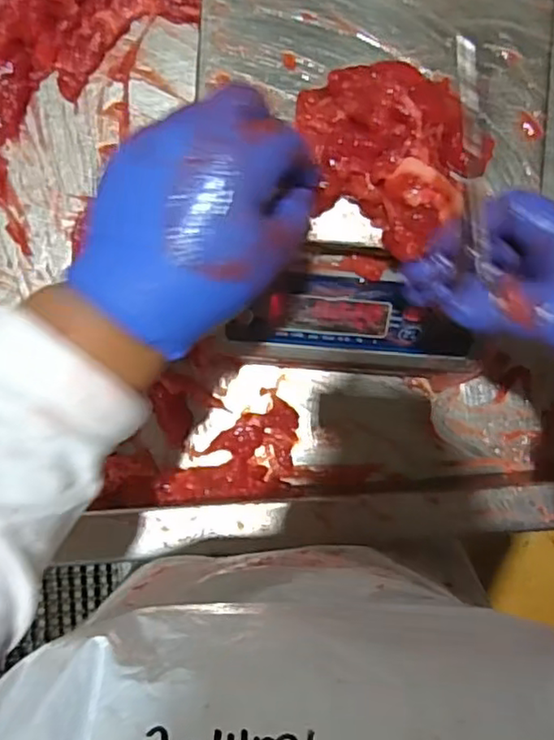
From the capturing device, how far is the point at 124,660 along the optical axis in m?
0.221

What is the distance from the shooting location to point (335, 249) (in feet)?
1.401

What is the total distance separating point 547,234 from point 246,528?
30.3cm

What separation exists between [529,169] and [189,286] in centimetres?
25.4

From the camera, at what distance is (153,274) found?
0.955 feet

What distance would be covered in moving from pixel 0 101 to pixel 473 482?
0.485 m

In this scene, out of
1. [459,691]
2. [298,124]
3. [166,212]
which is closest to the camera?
[459,691]

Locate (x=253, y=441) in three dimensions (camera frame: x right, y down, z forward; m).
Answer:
(-0.017, 0.060, 0.521)

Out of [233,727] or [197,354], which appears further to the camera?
[197,354]

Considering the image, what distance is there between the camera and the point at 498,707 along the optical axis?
0.680ft

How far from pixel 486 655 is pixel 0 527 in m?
0.204

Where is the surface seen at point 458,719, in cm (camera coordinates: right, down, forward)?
(6.0, 11.5, 19.8)

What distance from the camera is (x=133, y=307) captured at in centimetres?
29.2

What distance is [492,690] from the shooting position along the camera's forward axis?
0.709ft

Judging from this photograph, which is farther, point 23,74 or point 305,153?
point 23,74

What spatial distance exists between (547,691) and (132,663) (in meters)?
0.151

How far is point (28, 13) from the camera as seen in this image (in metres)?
0.524

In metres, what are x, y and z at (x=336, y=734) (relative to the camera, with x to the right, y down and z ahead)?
(0.019, 0.113, 0.189)

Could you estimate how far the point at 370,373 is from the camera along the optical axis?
0.510 metres

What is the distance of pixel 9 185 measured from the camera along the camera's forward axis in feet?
1.769

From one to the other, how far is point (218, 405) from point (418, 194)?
243 mm

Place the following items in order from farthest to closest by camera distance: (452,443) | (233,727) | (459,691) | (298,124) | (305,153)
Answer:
(452,443)
(298,124)
(305,153)
(459,691)
(233,727)

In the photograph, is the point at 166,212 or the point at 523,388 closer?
the point at 166,212
